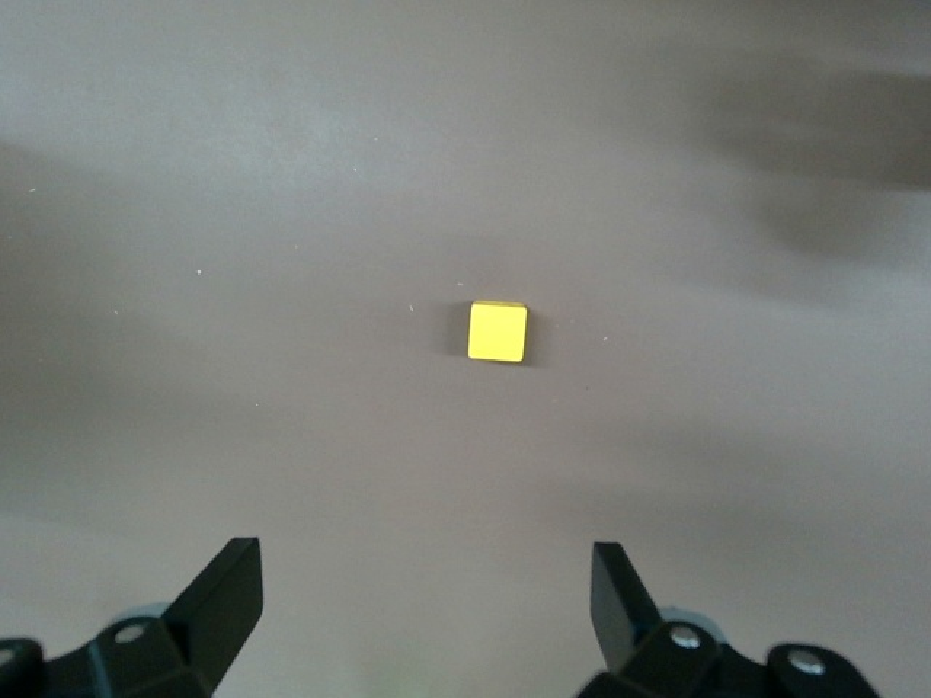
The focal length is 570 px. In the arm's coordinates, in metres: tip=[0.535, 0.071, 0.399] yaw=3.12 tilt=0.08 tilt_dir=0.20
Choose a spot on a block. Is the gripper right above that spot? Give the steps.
Block: at (495, 332)
Going straight down, the gripper lands at: (486, 361)
Offset right in the image ≈ 0.008 m
Offset up in the image ≈ 0.027 m
Image right, in the arm's axes = (cos(yaw), sin(yaw)) = (cos(3.12), sin(3.12)) = (-1.000, 0.022)
Image up, in the arm's axes = (-sin(yaw), cos(yaw)) = (-0.022, -1.000)
Move = offset right × image right + offset up × image up = 0.008 × (-1.000, 0.022) + 0.027 × (-0.022, -1.000) = (-0.009, -0.027) m
Target = tip + move = (0.535, 0.071) + (-0.009, -0.027) = (0.526, 0.044) m
Distance to move = √((-0.009)² + (-0.027)²) = 0.028 m
Lined up (within 0.02 m)? 0.028 ≥ 0.02, so no
